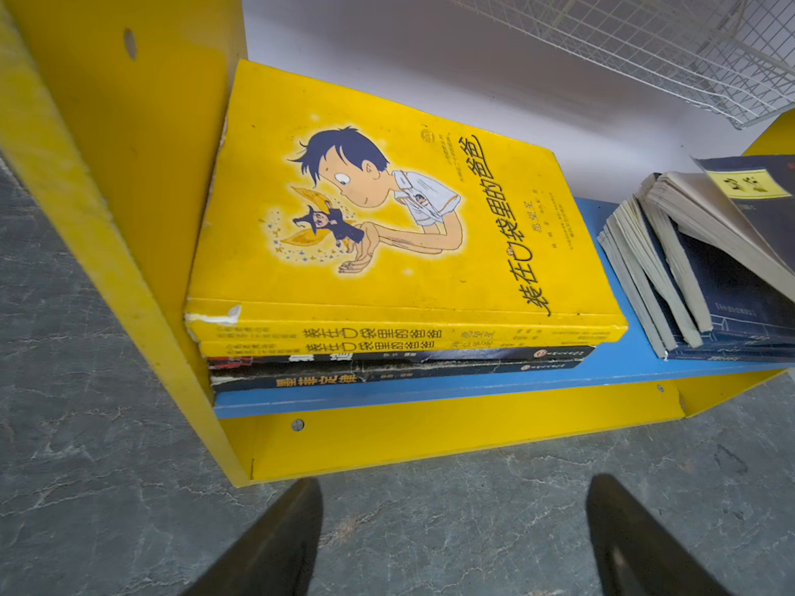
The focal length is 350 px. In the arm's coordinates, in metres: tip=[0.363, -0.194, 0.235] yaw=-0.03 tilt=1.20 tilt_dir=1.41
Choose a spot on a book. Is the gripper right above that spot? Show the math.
Book: at (392, 224)
Spot straight below the gripper: (350, 579)
Offset right in the image ≈ -0.024 m, ignoring height (the point only appears right of the landing spot because of the viewpoint)
Offset up in the image ≈ 0.119 m
Image right, in the arm's axes = (cos(yaw), sin(yaw)) = (cos(-0.03), sin(-0.03)) = (1.000, -0.030)
Image up, in the arm's axes = (-sin(yaw), cos(yaw)) = (0.030, 1.000)
Move = offset right * image right + offset up * image up = -0.024 * (1.000, -0.030) + 0.119 * (0.030, 1.000) = (-0.020, 0.120) m
Goal = tip + move = (0.363, -0.194) + (-0.020, 0.120) = (0.343, -0.074) m
Distance to move = sqrt((-0.020)^2 + 0.120^2) = 0.122 m
Lined up (within 0.02 m)? 0.122 >= 0.02, so no
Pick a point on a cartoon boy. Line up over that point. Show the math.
Cartoon boy: at (344, 158)
Spot straight below the gripper: (350, 579)
Offset right in the image ≈ -0.054 m
Offset up in the image ≈ 0.151 m
Image right, in the arm's axes = (cos(yaw), sin(yaw)) = (cos(-0.03), sin(-0.03)) = (1.000, -0.030)
Image up, in the arm's axes = (-sin(yaw), cos(yaw)) = (0.030, 1.000)
Move = offset right * image right + offset up * image up = -0.054 * (1.000, -0.030) + 0.151 * (0.030, 1.000) = (-0.049, 0.153) m
Goal = tip + move = (0.363, -0.194) + (-0.049, 0.153) = (0.314, -0.041) m
Distance to move = sqrt((-0.049)^2 + 0.153^2) = 0.161 m
Already lined up (within 0.02 m)? 0.161 >= 0.02, so no
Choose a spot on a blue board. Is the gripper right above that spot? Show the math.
Blue board: at (624, 361)
Spot straight below the gripper: (350, 579)
Offset right in the image ≈ 0.165 m
Offset up in the image ≈ 0.113 m
Image right, in the arm's axes = (cos(yaw), sin(yaw)) = (cos(-0.03), sin(-0.03)) = (1.000, -0.030)
Image up, in the arm's axes = (-sin(yaw), cos(yaw)) = (0.030, 1.000)
Move = offset right * image right + offset up * image up = 0.165 * (1.000, -0.030) + 0.113 * (0.030, 1.000) = (0.168, 0.108) m
Goal = tip + move = (0.363, -0.194) + (0.168, 0.108) = (0.531, -0.086) m
Distance to move = sqrt(0.168^2 + 0.108^2) = 0.200 m
Lined up (within 0.02 m)? 0.200 >= 0.02, so no
